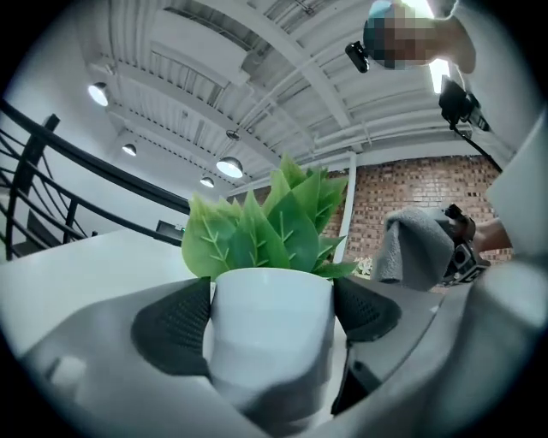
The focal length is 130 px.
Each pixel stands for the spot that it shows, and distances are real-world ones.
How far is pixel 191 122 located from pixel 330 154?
11.215 ft

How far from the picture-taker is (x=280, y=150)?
9.690 feet

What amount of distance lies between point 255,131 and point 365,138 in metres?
2.133

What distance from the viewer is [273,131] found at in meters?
2.397

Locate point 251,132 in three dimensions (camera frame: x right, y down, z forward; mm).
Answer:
(-482, -1869, 2569)

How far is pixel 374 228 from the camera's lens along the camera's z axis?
1374 mm

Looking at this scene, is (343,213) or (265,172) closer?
(343,213)

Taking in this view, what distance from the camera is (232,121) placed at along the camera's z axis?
2.320m

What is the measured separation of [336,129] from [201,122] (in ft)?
9.844

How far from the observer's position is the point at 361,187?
1.662 m

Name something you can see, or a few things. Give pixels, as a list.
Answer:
- pot [269,329]

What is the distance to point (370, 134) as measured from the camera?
141.2cm

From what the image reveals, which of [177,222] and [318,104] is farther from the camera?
[177,222]

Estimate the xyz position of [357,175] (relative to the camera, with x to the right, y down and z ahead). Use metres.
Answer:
(1.319, -0.625, 1.761)

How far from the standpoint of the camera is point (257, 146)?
9.060 ft

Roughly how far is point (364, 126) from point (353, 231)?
4.681ft

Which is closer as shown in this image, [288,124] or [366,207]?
[366,207]

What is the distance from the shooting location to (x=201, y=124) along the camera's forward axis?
256.1 cm
